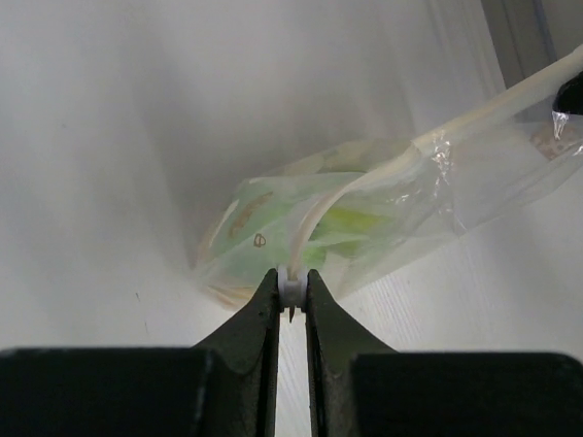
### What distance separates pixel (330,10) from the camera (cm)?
36.7

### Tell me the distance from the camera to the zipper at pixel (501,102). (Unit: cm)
18.8

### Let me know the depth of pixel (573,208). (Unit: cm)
42.8

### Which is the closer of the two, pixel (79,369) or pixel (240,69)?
pixel (79,369)

